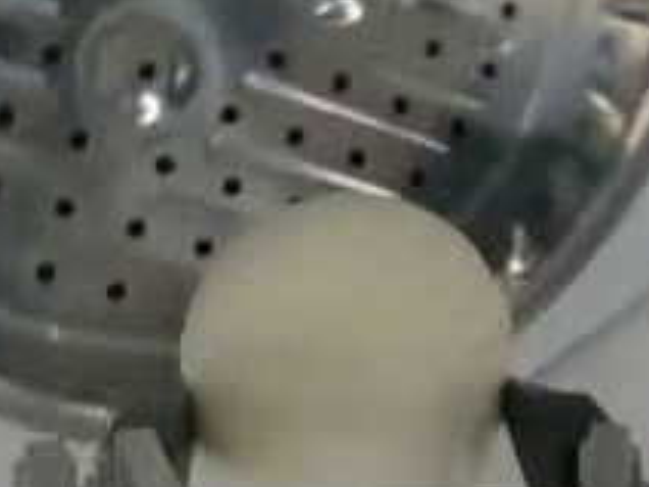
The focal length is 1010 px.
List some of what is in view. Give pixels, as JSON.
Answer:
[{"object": "held bun", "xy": [344, 320]}]

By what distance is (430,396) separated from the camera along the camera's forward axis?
225 millimetres

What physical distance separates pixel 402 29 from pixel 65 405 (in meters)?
0.17

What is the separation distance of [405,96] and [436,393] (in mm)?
160

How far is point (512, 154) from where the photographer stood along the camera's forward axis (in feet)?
1.17

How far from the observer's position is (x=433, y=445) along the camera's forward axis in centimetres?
22.7

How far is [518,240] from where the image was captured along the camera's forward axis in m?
0.33

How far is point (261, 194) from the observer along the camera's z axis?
0.36 metres

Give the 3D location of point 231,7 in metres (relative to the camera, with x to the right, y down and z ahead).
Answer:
(-0.032, -0.080, 0.336)

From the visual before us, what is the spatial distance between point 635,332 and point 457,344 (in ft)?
1.20

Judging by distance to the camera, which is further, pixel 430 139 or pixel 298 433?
pixel 430 139

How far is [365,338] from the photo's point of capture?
224 mm

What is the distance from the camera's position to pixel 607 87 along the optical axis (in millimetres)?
330

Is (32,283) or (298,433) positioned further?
(32,283)

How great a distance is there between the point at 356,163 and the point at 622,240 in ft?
0.88

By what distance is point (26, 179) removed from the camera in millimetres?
328

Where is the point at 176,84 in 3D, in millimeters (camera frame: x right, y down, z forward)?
(-50, -54, 337)
